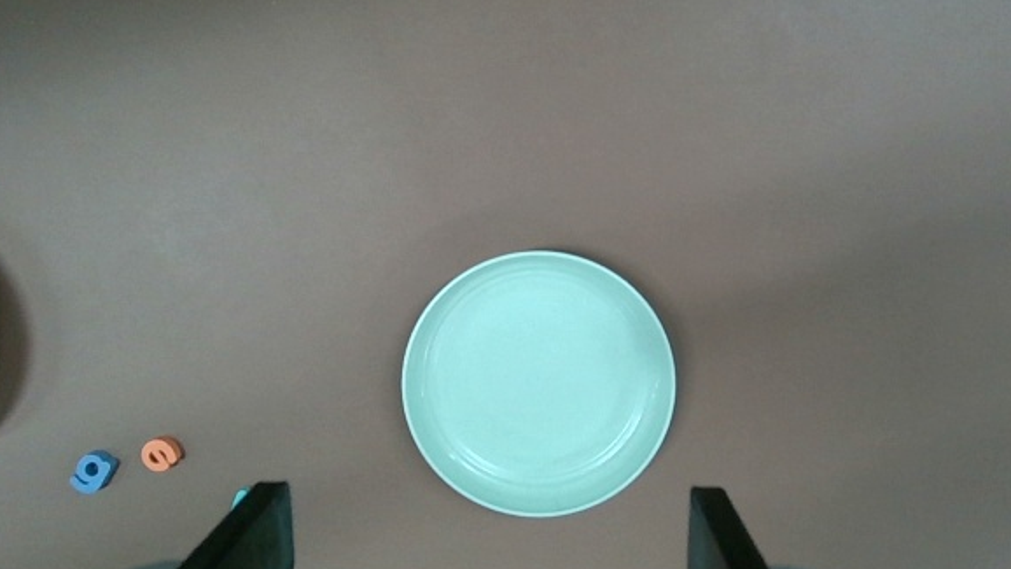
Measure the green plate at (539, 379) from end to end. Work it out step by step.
Real size: about 19.8 cm
Endpoints: (403, 383), (674, 383)
Apparent size = 674 - 403 = 271 px
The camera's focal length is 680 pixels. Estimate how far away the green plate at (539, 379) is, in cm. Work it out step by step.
Distance from the camera = focal length * real size / apparent size = 680 * 19.8 / 271 = 49.7 cm
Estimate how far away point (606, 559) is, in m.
0.53
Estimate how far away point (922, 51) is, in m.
0.48
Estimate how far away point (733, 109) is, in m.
0.49
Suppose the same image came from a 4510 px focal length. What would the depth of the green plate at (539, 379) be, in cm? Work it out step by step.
Distance from the camera = focal length * real size / apparent size = 4510 * 19.8 / 271 = 329.5 cm
